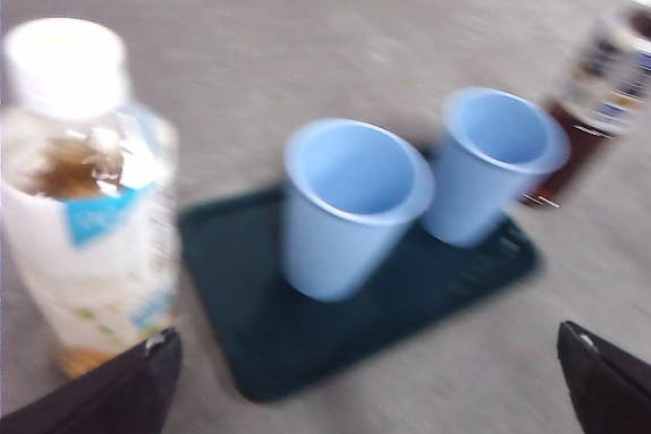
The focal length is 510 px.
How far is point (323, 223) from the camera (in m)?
0.29
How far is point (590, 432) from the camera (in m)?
0.11
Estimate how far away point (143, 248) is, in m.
0.21
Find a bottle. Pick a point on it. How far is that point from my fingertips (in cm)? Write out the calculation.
Where the fingertips would meet: at (375, 339), depth ≈ 12.3 cm
Bottle: at (636, 45), depth ≈ 35.2 cm
Ahead = object depth - fingertip depth = 35.2 - 12.3 = 22.9 cm
Right of the fingertips ≈ 17.9 cm
Down from the fingertips ≈ -14.5 cm
Distance = √(ahead² + right² + down²) = √(22.9² + 17.9² + (-14.5)²) = 32.5 cm
